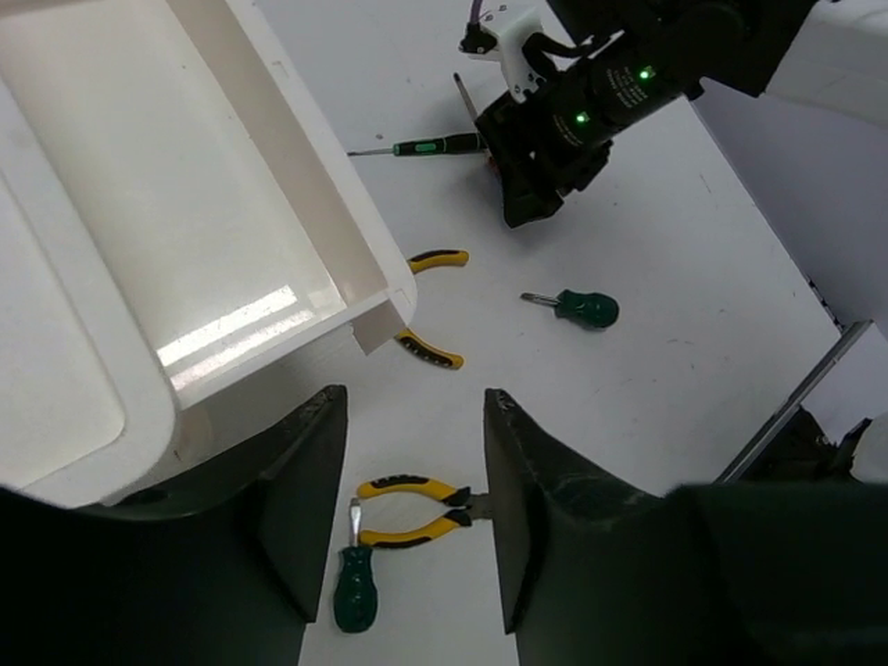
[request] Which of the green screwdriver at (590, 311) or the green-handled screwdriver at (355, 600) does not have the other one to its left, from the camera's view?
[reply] the green-handled screwdriver
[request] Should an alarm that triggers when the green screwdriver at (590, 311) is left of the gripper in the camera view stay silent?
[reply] yes
